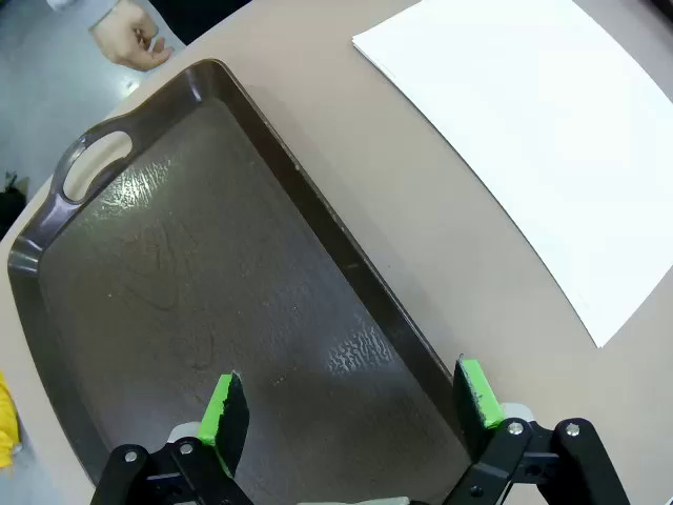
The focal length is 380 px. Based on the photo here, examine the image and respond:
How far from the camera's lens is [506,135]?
0.798 ft

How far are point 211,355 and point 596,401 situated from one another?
0.27m

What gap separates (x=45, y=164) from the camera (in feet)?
4.50

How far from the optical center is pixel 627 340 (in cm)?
20.9

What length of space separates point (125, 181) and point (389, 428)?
274 mm

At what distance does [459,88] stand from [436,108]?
2.6 cm

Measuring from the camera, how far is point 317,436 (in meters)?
0.23

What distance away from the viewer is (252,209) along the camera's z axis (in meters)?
0.26

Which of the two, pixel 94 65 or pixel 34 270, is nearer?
pixel 34 270

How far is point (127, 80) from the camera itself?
139.0cm

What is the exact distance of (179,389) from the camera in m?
0.24

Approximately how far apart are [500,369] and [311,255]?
0.14 m

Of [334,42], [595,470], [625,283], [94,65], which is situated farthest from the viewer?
[94,65]

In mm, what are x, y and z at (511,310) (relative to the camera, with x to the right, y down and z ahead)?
(115, 36, 226)

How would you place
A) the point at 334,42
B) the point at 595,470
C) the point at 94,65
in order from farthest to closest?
the point at 94,65, the point at 334,42, the point at 595,470

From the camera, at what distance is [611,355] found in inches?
8.25

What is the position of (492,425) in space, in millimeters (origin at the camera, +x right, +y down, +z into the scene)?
(44, 47, 91)

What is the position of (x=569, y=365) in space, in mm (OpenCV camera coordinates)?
(159, 75, 214)

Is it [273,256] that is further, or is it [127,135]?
[127,135]

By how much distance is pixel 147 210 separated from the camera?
0.27 m

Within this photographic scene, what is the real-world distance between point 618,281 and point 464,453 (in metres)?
0.16

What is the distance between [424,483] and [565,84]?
313 mm

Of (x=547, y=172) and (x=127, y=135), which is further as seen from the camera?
(x=127, y=135)
